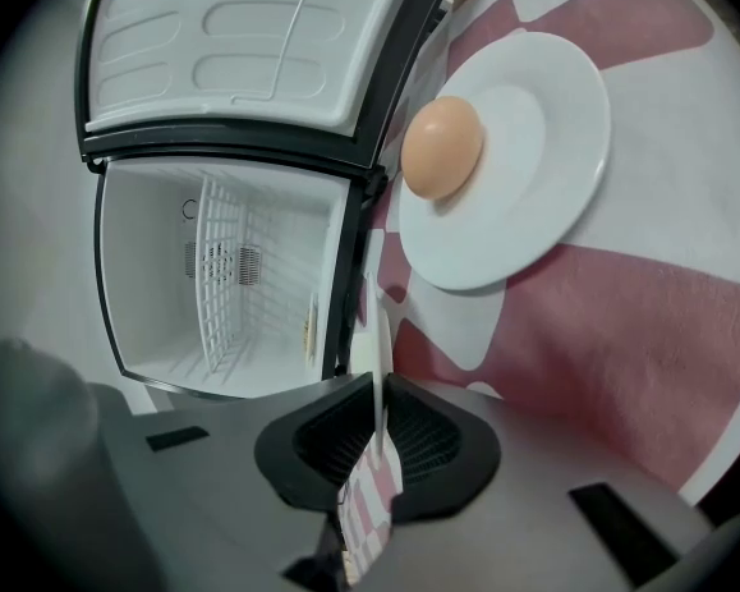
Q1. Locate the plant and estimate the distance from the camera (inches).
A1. Plant not visible.

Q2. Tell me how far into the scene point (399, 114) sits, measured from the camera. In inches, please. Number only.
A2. 7.8

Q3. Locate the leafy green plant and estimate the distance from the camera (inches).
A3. Not in frame.

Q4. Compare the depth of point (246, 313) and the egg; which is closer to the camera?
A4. egg

